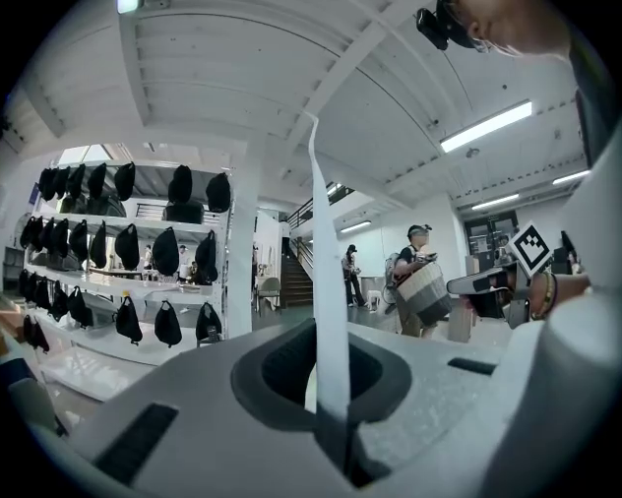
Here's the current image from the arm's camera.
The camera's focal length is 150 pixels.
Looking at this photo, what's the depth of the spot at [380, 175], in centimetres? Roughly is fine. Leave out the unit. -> 233
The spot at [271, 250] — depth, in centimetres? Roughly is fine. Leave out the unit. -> 369
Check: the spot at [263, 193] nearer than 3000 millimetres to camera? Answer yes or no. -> No.
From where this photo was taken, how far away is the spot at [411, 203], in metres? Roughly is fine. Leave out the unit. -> 3.11
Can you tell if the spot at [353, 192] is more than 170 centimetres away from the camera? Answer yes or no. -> Yes.
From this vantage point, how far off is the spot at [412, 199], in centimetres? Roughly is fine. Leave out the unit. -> 300
